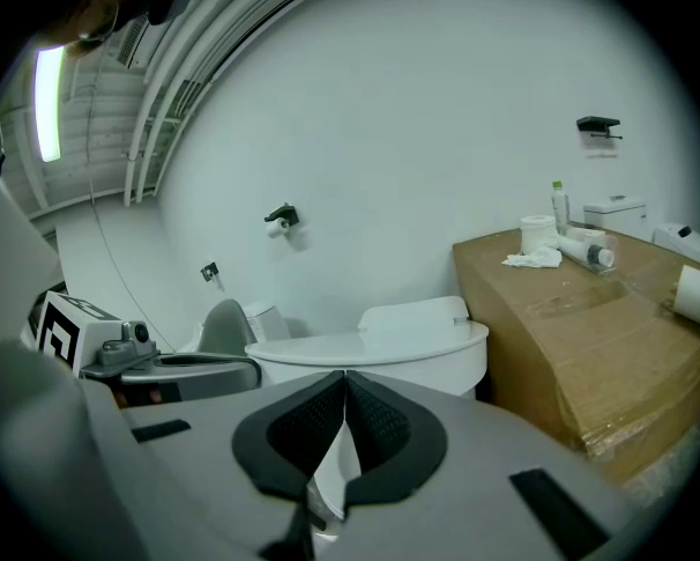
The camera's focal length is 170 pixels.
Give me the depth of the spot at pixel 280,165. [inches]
33.9 in.
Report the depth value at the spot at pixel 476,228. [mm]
658 mm.
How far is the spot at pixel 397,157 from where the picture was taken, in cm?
66.8 cm.
